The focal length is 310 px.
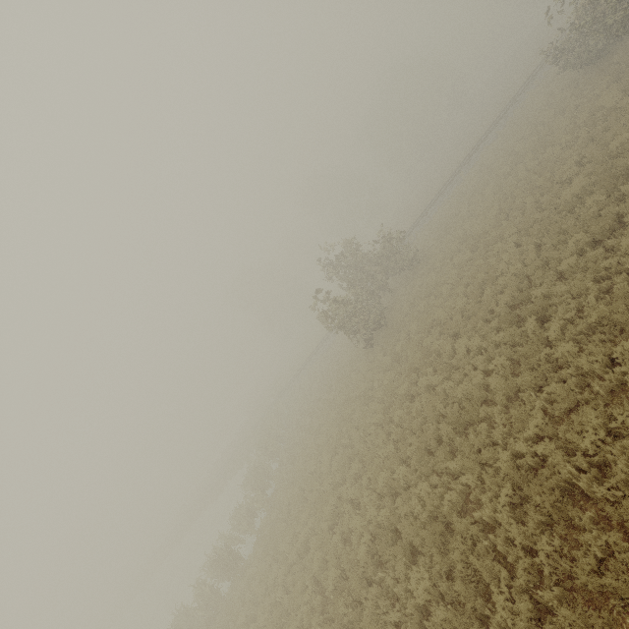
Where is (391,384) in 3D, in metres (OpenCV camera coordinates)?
(3.88, 3.53, 15.80)

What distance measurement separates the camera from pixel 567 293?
965 centimetres

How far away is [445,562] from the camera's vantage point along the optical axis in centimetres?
770

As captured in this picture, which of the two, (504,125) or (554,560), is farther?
(504,125)

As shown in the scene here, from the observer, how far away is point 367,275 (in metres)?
25.3

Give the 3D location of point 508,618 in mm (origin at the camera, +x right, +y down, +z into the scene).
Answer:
(3566, 5588, 5777)

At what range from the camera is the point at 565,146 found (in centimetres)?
1599

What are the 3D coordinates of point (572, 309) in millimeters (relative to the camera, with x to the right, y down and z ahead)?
(7607, -159, 9273)

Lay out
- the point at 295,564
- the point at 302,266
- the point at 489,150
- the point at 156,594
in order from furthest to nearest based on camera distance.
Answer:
the point at 302,266 > the point at 156,594 > the point at 489,150 > the point at 295,564

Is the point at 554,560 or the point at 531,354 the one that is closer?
the point at 554,560

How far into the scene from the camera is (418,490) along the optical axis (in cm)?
970

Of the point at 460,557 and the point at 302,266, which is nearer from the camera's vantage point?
the point at 460,557

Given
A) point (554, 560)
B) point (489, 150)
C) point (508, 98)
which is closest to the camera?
point (554, 560)

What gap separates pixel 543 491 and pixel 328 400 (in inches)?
654

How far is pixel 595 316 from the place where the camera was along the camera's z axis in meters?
8.12

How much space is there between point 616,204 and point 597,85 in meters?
13.0
